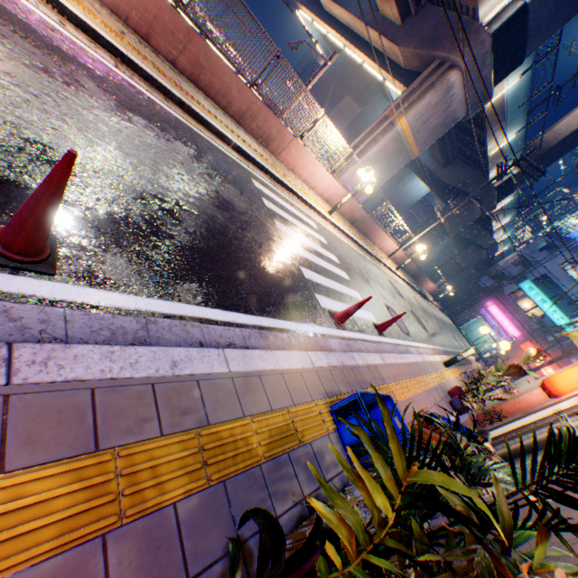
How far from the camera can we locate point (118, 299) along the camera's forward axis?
2.30 meters

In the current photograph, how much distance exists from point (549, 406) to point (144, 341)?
25.6ft

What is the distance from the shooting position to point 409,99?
13703 millimetres

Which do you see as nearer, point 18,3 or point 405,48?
point 18,3

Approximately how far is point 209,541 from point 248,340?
1840 mm

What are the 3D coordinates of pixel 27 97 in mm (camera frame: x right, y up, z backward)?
(-2679, 1966, -2961)

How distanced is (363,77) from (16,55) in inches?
1261

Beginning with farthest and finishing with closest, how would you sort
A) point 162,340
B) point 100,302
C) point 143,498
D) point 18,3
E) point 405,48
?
point 405,48, point 18,3, point 162,340, point 100,302, point 143,498

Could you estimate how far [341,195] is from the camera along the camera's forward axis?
14.0 m

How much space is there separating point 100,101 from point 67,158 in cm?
336

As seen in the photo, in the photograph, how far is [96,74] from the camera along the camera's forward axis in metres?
4.45

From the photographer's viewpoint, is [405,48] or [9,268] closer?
[9,268]

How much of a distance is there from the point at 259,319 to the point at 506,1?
17375 millimetres

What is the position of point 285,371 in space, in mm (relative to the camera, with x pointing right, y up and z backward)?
(-33, -863, -3018)

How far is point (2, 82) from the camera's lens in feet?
9.23

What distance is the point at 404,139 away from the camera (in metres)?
14.9

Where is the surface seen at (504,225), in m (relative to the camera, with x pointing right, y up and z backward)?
(24.27, 7.17, -32.56)

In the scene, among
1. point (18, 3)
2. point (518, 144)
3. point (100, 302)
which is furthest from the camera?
point (518, 144)

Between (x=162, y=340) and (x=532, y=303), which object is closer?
(x=162, y=340)

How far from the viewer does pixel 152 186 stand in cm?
369

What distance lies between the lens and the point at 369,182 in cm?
1406

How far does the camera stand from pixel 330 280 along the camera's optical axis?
23.7 feet

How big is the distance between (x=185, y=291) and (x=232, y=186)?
374 cm
